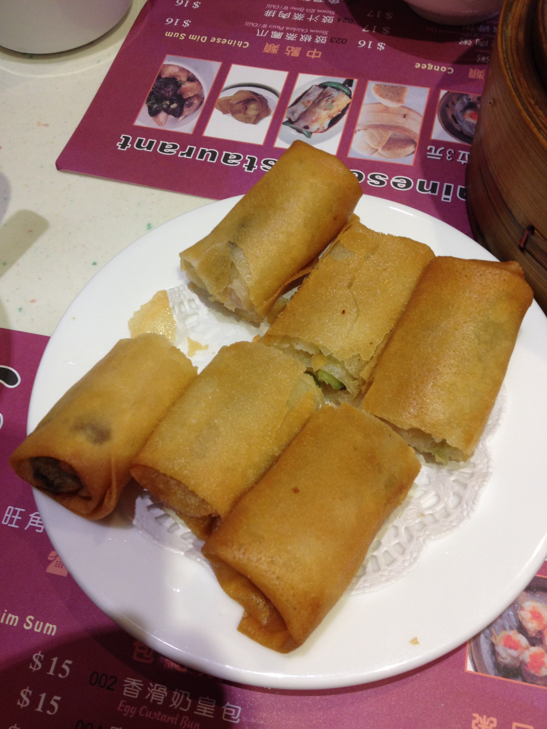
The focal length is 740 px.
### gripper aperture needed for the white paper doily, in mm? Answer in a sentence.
I'd put it at 107 millimeters.

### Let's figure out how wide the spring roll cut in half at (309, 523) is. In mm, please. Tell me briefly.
Somewhere near 37 millimeters.

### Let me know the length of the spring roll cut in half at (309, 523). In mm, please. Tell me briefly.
Somewhere around 72 millimeters.

